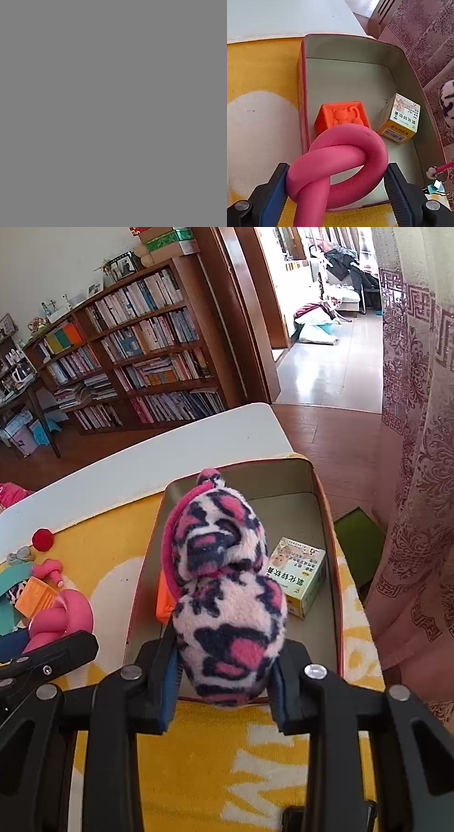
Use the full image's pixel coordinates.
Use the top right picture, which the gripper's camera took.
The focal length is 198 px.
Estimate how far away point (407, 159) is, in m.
0.29
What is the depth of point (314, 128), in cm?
27.2
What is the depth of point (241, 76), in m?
0.28
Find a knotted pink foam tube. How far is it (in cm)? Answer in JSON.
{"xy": [335, 166], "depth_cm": 10.5}
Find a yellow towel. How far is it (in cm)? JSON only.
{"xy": [258, 69], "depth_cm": 29.3}
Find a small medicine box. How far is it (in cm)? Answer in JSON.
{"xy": [399, 120], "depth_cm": 26.1}
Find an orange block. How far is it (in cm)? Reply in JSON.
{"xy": [341, 117], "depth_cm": 23.1}
